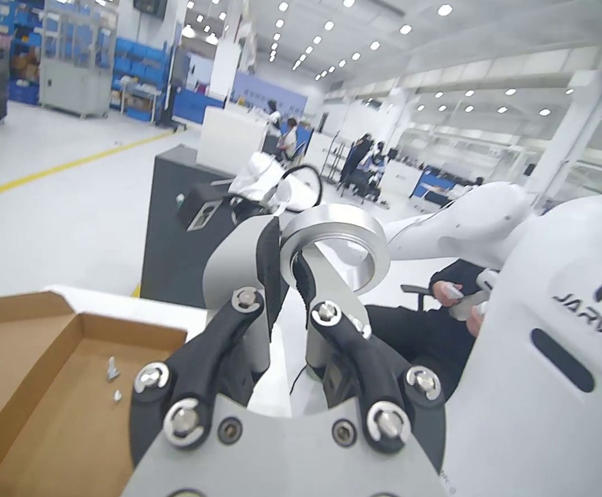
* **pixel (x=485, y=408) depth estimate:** 331 mm
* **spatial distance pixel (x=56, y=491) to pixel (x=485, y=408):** 574 mm
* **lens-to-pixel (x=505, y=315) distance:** 315 mm
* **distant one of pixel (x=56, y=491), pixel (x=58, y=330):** pixel (x=58, y=330)
